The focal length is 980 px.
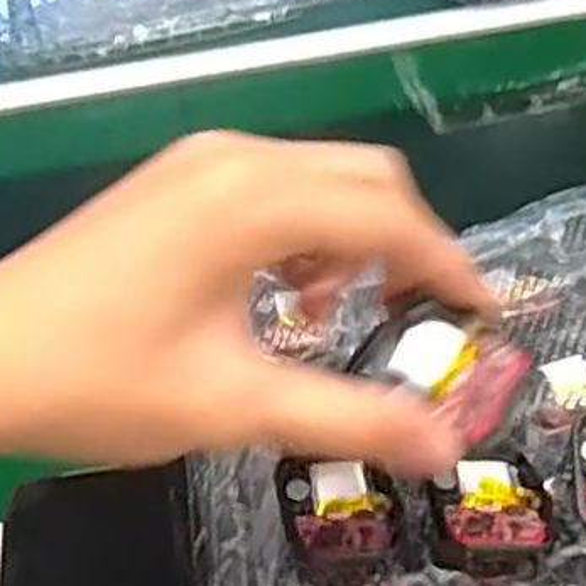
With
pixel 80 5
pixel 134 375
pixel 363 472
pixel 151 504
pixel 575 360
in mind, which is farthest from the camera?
pixel 80 5

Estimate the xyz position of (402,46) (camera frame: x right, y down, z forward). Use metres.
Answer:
(0.097, -0.221, 0.868)

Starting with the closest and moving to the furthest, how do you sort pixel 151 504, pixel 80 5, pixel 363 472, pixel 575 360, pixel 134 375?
pixel 134 375 → pixel 363 472 → pixel 575 360 → pixel 151 504 → pixel 80 5

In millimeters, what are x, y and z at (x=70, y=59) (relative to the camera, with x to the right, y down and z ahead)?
(-191, -200, 819)

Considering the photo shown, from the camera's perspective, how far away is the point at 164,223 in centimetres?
24.3

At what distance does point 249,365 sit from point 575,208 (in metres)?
0.234

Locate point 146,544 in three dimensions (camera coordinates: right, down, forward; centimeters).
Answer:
(-6.3, 10.6, 42.7)

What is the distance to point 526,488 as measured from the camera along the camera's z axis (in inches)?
13.29

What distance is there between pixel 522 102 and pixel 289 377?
0.765 metres

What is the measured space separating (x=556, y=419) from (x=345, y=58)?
575mm

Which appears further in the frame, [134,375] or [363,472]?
[363,472]

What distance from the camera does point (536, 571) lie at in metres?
0.317

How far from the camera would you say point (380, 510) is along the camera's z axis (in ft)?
1.069

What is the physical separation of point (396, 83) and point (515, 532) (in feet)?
2.076

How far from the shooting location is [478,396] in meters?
0.288

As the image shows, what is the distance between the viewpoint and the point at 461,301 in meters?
0.286

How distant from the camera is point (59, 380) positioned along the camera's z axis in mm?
241

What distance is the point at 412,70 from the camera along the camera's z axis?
2.908ft

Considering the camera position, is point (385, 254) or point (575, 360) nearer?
point (385, 254)

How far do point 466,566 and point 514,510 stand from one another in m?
0.027

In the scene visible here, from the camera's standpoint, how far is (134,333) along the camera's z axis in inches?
9.60

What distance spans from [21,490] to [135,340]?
0.245m
